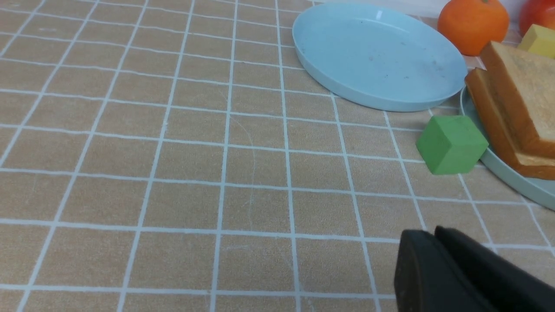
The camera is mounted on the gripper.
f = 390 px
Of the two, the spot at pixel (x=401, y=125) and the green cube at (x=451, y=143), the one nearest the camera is the green cube at (x=451, y=143).
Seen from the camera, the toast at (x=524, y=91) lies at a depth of thirty-two centimetres.
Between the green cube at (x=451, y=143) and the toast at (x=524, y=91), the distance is nine centimetres.
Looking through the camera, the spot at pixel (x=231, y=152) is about twenty-nine centimetres away.
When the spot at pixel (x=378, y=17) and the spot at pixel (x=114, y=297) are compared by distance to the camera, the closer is the spot at pixel (x=114, y=297).
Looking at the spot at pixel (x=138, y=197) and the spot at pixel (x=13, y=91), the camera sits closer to the spot at pixel (x=138, y=197).
